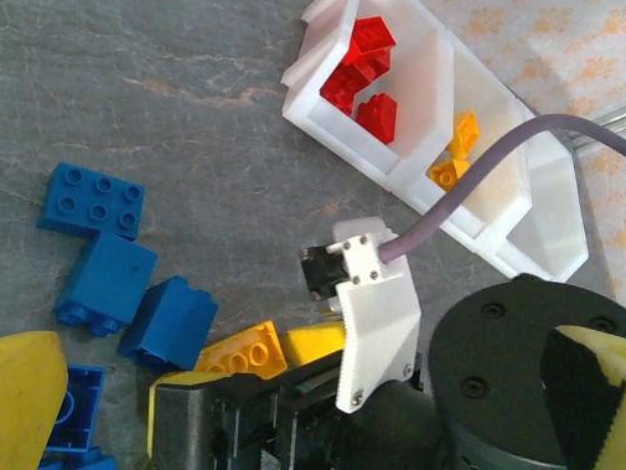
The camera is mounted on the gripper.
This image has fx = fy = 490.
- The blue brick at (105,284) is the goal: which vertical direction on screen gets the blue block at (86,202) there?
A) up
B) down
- B
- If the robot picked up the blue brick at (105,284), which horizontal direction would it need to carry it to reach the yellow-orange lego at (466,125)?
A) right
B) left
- A
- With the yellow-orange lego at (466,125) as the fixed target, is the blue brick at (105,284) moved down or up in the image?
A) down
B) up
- B
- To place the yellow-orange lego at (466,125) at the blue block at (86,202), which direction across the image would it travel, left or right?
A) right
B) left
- B
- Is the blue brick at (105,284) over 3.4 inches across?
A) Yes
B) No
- B
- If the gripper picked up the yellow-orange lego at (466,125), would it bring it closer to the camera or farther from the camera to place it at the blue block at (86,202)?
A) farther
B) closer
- B
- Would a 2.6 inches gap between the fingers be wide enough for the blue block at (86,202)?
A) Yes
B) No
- A
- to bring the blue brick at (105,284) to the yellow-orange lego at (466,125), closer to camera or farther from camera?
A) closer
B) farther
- B
